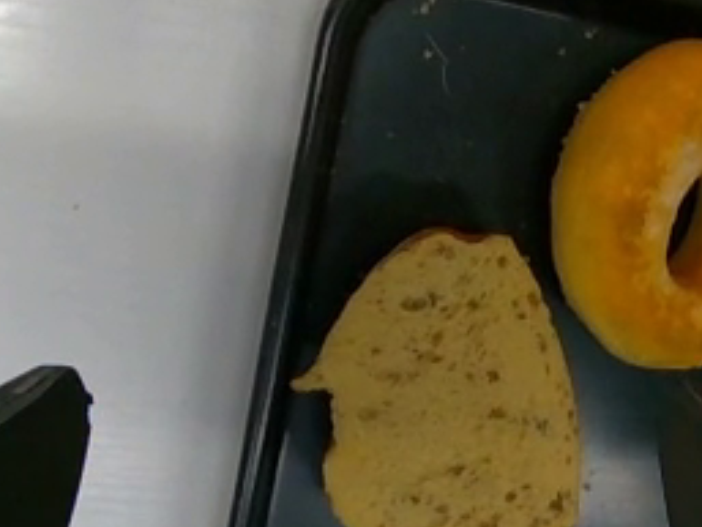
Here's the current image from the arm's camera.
Distance, point 498,244 to the slice located at 452,408? 5.1 centimeters.
What is the distance between the camera and point 613,271? 30.4 centimeters.
Need depth of point 252,124 from the camera. 30.9 centimeters.
Please report the distance between the lens and the slice located at 452,408. 31.8 centimeters.
How far does the camera sit from point 323,430? 33.4 centimeters.
In this photo, does point 282,211 lie less than 20 centimeters from the point the shot was taken from? Reply YES or NO. NO.
Estimate the distance between the camera and point 241,140. 30.9 centimeters.
